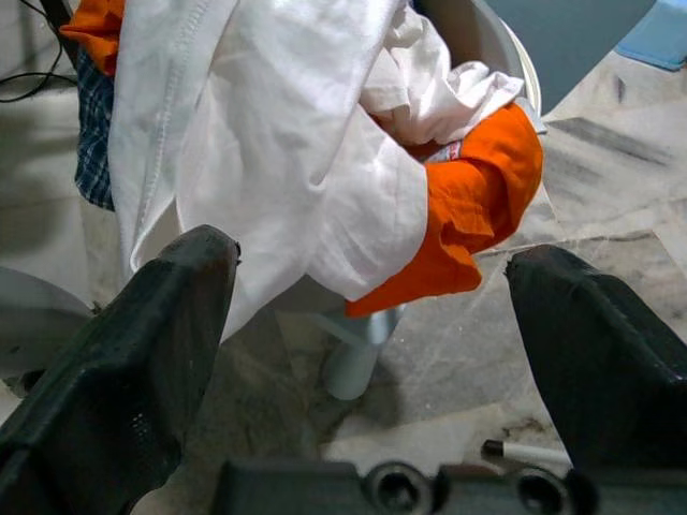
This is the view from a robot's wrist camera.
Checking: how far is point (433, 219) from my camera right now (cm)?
25.9 centimeters
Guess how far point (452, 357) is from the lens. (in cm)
83.3 centimeters
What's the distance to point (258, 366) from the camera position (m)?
0.774 meters
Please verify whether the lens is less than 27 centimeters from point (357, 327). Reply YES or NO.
NO
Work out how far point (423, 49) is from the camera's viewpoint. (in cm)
34.0 centimeters
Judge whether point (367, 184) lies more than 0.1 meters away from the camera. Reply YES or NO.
YES
